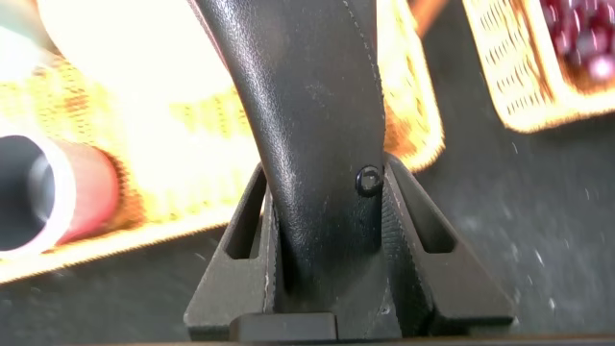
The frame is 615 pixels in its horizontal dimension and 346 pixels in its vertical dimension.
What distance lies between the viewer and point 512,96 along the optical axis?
262 mm

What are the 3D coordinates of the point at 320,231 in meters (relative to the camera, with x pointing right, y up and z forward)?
(0.006, -0.018, 0.094)

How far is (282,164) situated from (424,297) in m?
0.048

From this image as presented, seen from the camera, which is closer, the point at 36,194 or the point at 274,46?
the point at 274,46

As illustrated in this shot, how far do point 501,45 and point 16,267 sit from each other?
401 millimetres

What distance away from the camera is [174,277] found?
0.270 metres

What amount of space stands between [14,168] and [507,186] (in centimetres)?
41.4

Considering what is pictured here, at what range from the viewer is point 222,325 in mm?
64

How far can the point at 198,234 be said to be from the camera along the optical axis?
10.74 inches

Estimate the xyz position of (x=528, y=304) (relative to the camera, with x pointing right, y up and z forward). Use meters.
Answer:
(0.199, -0.116, 0.269)

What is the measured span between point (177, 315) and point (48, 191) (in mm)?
152

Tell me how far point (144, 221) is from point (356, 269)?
22.3cm

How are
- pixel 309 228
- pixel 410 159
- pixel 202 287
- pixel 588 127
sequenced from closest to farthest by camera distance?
pixel 202 287 < pixel 309 228 < pixel 410 159 < pixel 588 127

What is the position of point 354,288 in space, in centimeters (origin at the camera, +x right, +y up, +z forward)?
(1.8, -4.0, 10.6)

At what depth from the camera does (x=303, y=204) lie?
0.090m

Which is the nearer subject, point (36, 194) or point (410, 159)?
point (410, 159)

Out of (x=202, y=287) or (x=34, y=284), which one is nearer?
(x=202, y=287)

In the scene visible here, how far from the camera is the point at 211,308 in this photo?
0.067 meters

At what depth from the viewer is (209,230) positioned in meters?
0.273

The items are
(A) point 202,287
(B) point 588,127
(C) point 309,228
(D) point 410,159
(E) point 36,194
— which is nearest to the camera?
(A) point 202,287

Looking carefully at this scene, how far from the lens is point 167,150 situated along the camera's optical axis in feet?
0.885

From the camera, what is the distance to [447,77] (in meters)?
0.285

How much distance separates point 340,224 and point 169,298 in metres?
0.234
